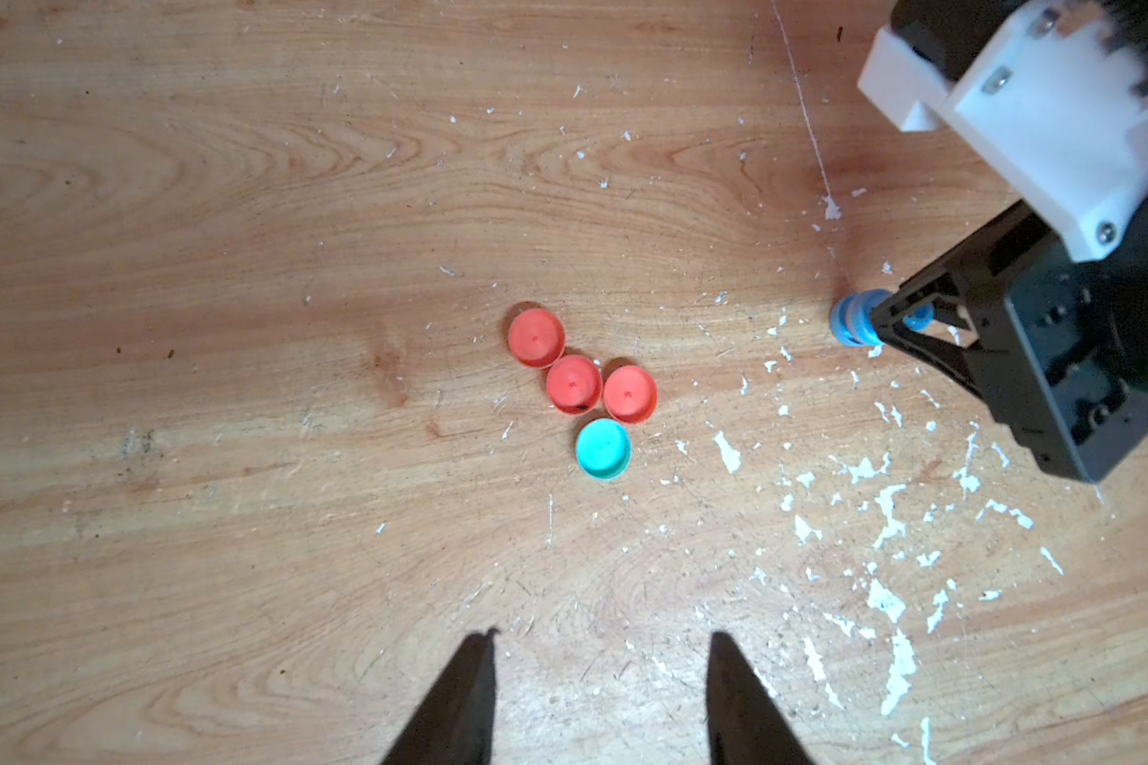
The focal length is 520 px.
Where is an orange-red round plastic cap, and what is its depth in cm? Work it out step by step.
Location: (537, 334)
Edge pixels: (515, 317), (557, 359)
Apparent size = √((557 - 515)² + (359 - 317)²) = 59 px
Real size ≈ 2.7 cm
Distance from the camera = focal length · real size / apparent size = 520 · 2.7 / 59 = 23.8 cm
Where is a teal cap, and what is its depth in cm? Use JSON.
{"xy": [604, 447], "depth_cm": 24.6}
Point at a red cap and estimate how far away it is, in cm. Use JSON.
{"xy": [630, 395], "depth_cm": 25.2}
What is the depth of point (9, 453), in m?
0.206
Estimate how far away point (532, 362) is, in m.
0.246
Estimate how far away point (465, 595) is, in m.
0.233
